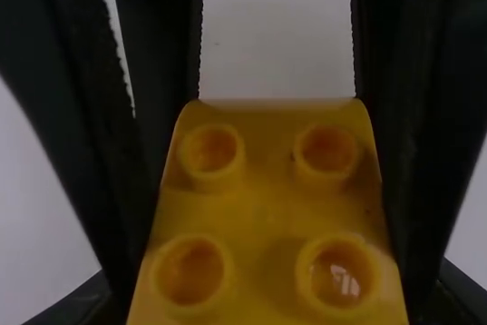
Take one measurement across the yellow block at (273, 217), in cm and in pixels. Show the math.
True size ~ 3.9 cm
Opposite edges: (155, 217), (384, 217)
Apparent size = 384 - 155 = 229 px
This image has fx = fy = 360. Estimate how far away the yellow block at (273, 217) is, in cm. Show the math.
Depth = focal length * true size / apparent size = 360 * 3.9 / 229 = 6.1 cm
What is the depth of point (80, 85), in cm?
4.3
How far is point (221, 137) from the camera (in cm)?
6.4
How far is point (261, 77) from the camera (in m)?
0.14
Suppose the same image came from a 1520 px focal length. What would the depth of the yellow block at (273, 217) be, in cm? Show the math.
Depth = focal length * true size / apparent size = 1520 * 3.9 / 229 = 25.9 cm
